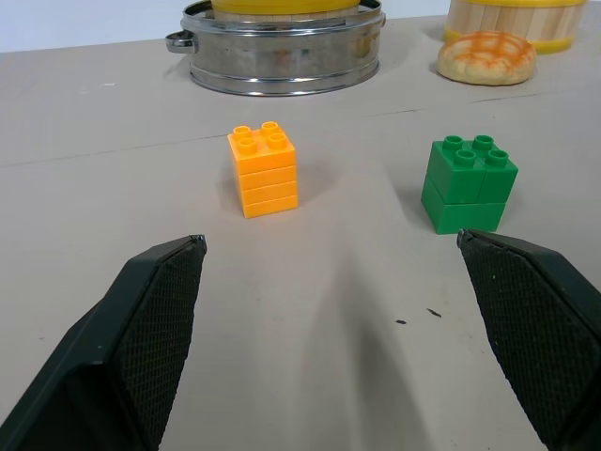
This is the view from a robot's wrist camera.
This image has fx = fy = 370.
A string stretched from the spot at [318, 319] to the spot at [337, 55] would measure 28 cm.
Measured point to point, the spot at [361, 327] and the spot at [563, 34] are 51 cm apart.
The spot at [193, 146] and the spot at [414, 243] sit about 18 cm from each other.
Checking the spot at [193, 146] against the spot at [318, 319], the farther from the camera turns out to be the spot at [193, 146].
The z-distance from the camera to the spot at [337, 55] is 35 cm.
